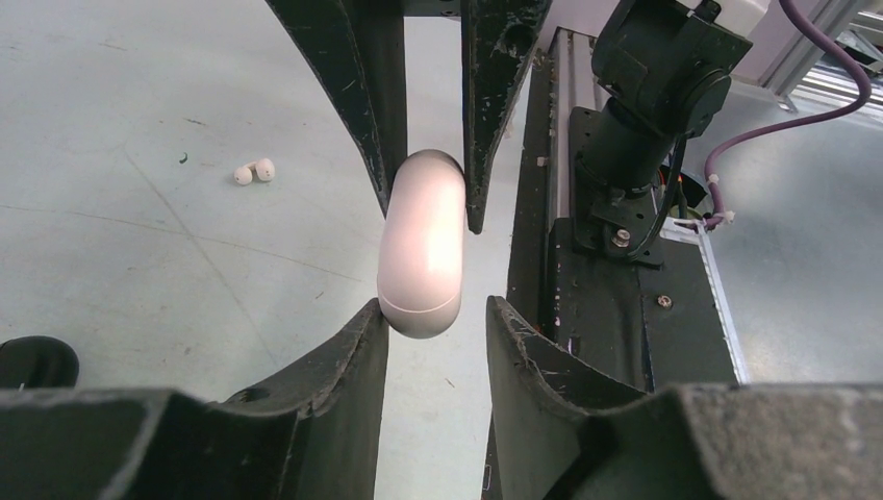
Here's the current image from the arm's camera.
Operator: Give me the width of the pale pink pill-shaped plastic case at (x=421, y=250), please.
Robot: 0.024 m
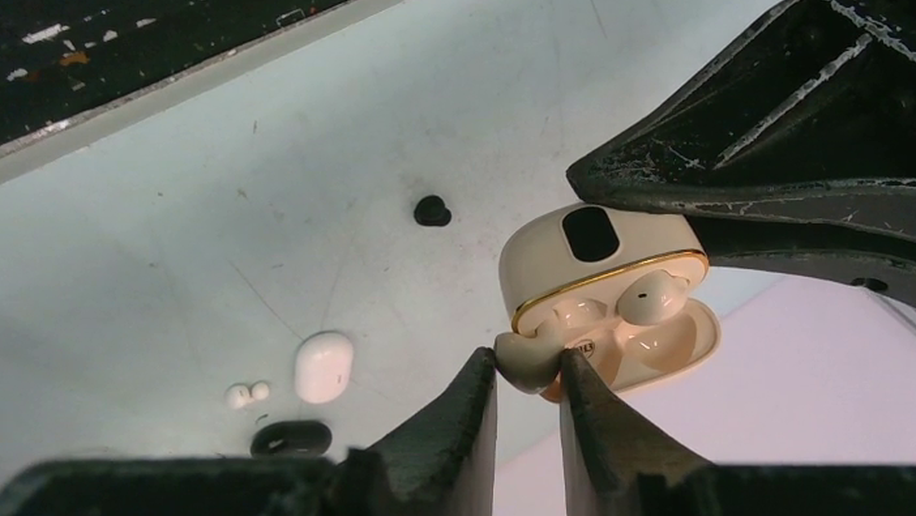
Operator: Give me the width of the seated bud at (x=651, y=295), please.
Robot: 0.016 m
